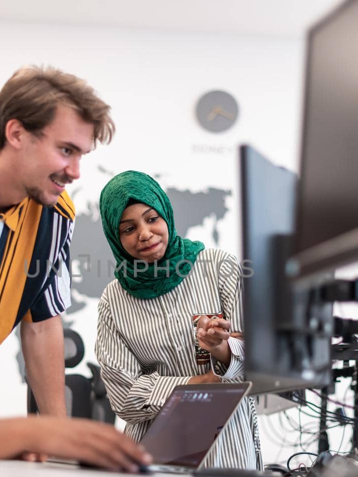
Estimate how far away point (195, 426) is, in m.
1.518
